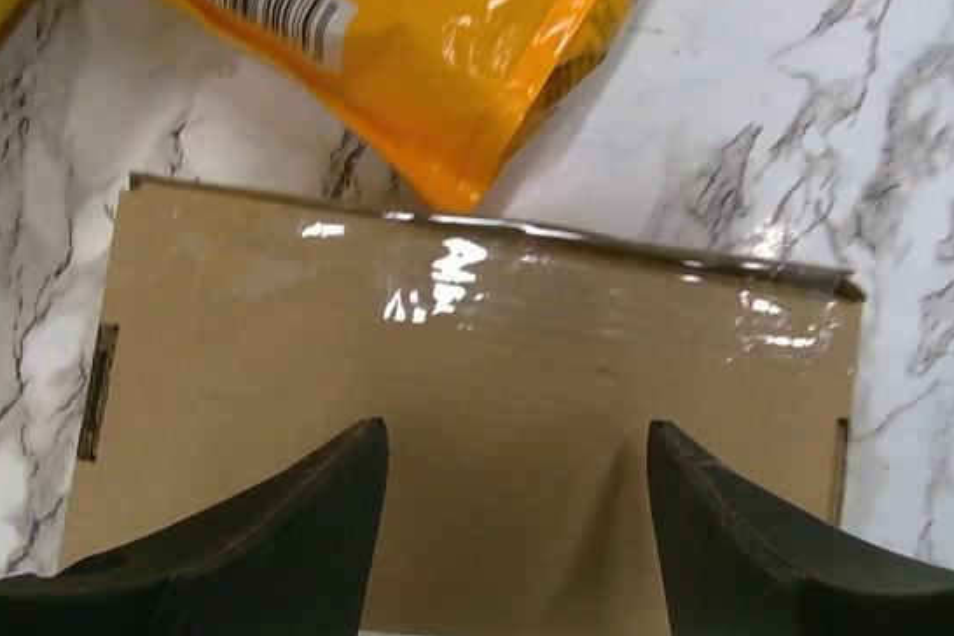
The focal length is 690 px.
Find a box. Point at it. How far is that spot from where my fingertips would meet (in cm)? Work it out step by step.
Where the fingertips would meet: pixel (515, 439), depth ~ 14.9 cm
Box: pixel (518, 352), depth ~ 16.1 cm
Forward = object depth - fingertip depth = 16.1 - 14.9 = 1.2 cm
Right of the fingertips ~ 0.0 cm
Down from the fingertips ~ -1.9 cm
Total distance = sqrt(forward**2 + right**2 + down**2) = sqrt(1.2**2 + 0.0**2 + (-1.9)**2) = 2.2 cm
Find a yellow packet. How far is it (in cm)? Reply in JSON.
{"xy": [437, 34], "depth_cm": 15.4}
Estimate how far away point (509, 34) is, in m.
0.154
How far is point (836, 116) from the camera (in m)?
0.234
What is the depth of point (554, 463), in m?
0.161
